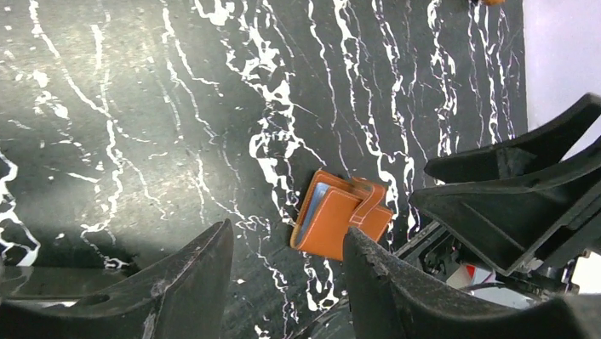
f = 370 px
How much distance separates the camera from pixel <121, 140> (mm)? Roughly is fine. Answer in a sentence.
From the viewpoint of this photo, pixel <121, 140> is 256 mm away.

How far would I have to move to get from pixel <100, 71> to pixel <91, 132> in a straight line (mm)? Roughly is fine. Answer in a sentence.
The estimated distance from pixel <91, 132> to pixel <100, 71> is 41 mm.

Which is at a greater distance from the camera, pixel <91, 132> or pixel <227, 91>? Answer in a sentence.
Comparing how far pixel <91, 132> and pixel <227, 91> are from the camera, the farther is pixel <227, 91>.

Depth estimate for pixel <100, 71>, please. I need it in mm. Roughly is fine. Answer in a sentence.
In camera coordinates, pixel <100, 71> has a depth of 243 mm.

